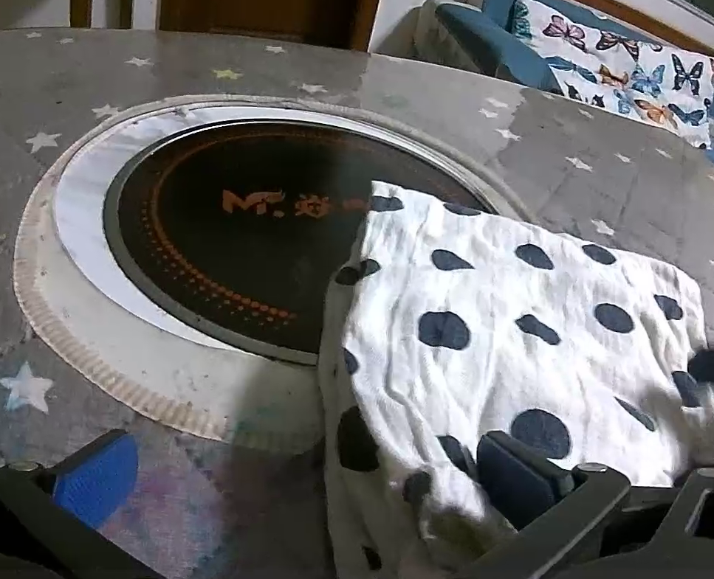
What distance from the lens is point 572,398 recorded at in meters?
0.18

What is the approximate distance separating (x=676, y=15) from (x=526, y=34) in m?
1.52

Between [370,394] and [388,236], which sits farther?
[388,236]

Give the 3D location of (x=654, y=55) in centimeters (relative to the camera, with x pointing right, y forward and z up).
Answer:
(135.9, 204.9, 104.9)

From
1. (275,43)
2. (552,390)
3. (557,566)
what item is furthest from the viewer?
(275,43)

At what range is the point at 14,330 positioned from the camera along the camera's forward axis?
0.19 m

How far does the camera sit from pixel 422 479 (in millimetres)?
131

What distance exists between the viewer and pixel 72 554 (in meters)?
0.06

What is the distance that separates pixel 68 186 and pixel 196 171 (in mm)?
77

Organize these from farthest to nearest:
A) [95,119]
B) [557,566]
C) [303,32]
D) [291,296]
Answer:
[303,32] > [95,119] > [291,296] > [557,566]

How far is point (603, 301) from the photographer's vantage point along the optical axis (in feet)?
0.81

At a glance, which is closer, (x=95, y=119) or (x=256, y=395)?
(x=256, y=395)

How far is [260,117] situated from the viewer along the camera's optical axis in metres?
0.39

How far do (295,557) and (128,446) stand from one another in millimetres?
62

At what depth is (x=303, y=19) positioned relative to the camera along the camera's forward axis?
224.0 centimetres

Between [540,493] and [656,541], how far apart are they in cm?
4.2

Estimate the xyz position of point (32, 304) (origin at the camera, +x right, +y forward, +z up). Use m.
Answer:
(-0.133, 0.198, -0.006)

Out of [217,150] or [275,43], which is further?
[275,43]

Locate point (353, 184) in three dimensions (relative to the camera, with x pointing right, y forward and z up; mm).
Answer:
(-2, 337, 65)

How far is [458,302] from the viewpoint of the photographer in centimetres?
21.4

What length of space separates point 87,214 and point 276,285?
0.11 meters

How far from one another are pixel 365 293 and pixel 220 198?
0.428 feet

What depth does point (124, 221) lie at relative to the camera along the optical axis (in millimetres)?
260
